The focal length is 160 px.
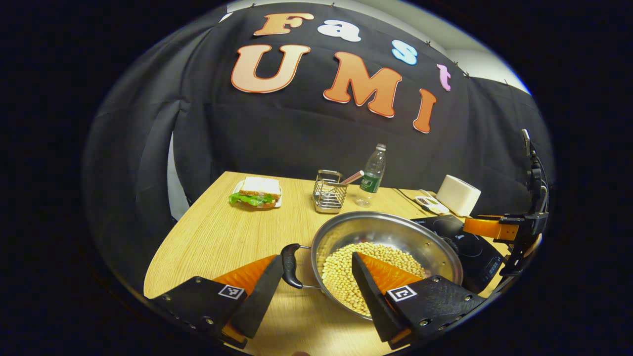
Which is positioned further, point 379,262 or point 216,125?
point 216,125

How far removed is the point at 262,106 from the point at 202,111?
0.295 meters

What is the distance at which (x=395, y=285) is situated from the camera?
0.078 metres

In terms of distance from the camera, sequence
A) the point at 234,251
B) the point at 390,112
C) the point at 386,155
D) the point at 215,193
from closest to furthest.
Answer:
the point at 234,251 < the point at 215,193 < the point at 390,112 < the point at 386,155

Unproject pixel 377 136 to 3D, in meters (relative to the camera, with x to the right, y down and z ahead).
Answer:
(0.300, -0.252, 0.708)

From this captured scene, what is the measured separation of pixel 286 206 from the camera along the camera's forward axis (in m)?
0.435

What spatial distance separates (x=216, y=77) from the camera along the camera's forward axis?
43.5 centimetres

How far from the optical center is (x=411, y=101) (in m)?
0.617

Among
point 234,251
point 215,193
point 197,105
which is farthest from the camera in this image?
point 197,105

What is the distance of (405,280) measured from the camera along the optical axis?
0.265 ft

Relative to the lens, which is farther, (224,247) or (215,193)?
(215,193)

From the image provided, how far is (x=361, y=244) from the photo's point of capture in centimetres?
30.3

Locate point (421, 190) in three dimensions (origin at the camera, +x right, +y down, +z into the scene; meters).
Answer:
(0.617, 0.058, 0.781)

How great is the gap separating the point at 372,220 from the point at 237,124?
25.95 inches

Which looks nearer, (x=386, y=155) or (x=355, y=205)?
(x=355, y=205)

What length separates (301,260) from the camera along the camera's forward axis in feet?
0.826

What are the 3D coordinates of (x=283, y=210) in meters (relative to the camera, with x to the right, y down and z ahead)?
(-0.089, 0.088, 0.409)

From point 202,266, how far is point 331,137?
68.8 cm

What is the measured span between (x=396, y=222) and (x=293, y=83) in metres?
0.675

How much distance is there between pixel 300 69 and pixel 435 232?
0.803 meters

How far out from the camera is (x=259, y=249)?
25.8cm

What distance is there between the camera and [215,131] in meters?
0.580

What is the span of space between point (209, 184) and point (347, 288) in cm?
79.4
